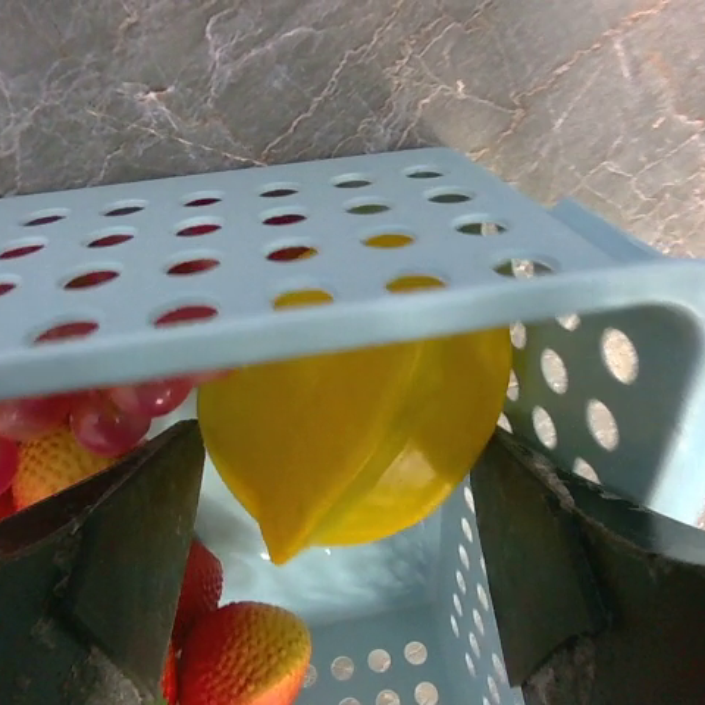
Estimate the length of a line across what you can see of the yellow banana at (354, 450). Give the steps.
Actual span ~ 5.8 cm
Edge pixels: (220, 472), (494, 429)
Span in pixels = sqrt((494 - 220)**2 + (472 - 429)**2) = 277 px
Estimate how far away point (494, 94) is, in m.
0.130
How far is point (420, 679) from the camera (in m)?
0.217
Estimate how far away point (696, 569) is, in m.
0.053
